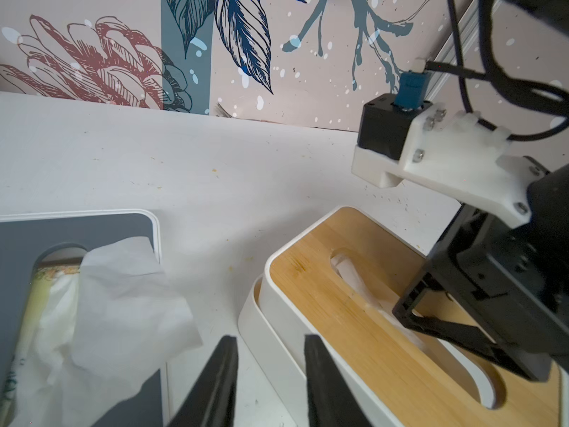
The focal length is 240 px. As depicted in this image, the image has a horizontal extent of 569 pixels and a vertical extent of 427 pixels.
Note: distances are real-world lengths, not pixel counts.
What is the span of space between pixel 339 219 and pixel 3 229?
0.850 ft

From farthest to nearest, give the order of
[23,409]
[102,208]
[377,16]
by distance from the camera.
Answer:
[377,16] > [102,208] > [23,409]

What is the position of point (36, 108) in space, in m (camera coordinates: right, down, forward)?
(-0.355, -0.140, 0.321)

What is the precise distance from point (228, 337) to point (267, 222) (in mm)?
244

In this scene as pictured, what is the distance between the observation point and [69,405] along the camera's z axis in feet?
0.334

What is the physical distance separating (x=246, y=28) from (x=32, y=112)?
1.182 feet

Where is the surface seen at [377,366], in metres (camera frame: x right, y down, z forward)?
(0.055, 0.085, 0.147)

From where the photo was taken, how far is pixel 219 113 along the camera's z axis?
1.671 ft

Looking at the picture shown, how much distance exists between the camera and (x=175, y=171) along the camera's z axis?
0.335m

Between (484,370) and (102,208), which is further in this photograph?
(102,208)

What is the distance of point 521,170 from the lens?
0.137 metres

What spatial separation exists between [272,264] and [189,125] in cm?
34.1

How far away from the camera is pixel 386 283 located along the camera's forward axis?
0.196 metres

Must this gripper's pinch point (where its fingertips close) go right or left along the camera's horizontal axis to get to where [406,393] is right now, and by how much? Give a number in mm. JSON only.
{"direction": "right", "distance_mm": 73}

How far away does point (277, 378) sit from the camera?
0.198m

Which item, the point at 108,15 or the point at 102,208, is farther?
the point at 108,15

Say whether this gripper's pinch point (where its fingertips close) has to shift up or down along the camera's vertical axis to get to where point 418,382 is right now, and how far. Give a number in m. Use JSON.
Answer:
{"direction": "down", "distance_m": 0.044}

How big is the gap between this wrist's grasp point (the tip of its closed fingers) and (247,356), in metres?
0.144

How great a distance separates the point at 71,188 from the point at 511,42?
2.783 feet

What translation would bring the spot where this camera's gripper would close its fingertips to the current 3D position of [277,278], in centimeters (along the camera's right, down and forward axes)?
(-0.1, -0.5, 7.5)

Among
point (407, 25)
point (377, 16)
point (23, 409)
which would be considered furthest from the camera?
point (407, 25)

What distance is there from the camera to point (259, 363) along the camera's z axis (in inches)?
8.39

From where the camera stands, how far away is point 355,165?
0.176m

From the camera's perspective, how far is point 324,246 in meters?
0.203

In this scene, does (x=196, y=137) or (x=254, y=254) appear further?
(x=196, y=137)

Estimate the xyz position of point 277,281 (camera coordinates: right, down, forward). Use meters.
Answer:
(-0.006, 0.045, 0.170)

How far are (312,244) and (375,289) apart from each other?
5.8 centimetres
